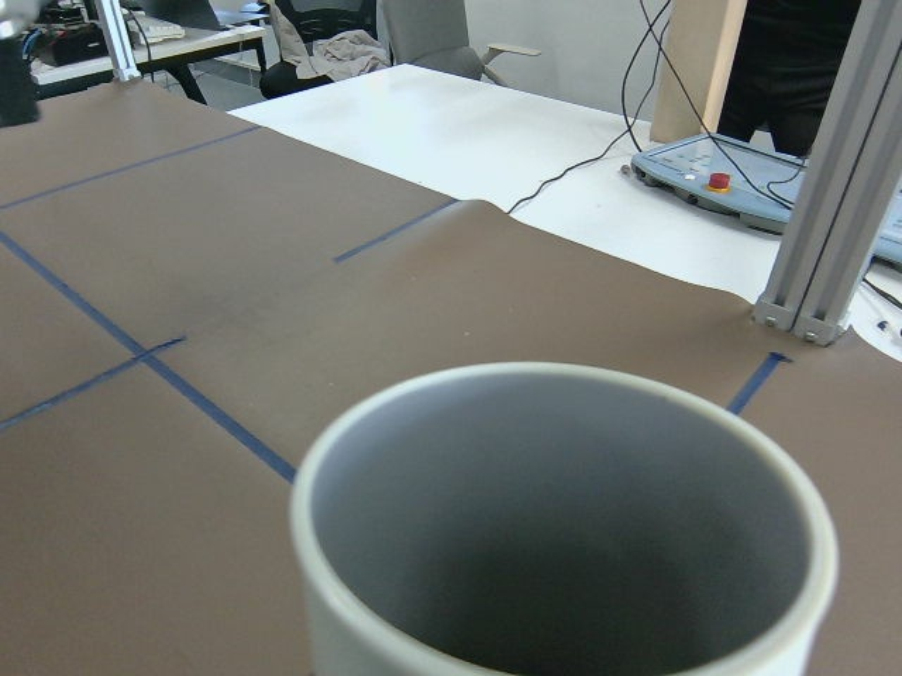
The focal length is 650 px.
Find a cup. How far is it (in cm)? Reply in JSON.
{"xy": [533, 520], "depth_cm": 14.8}
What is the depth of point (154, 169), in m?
0.871
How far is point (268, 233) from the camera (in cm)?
72.5
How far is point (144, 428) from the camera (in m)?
0.477
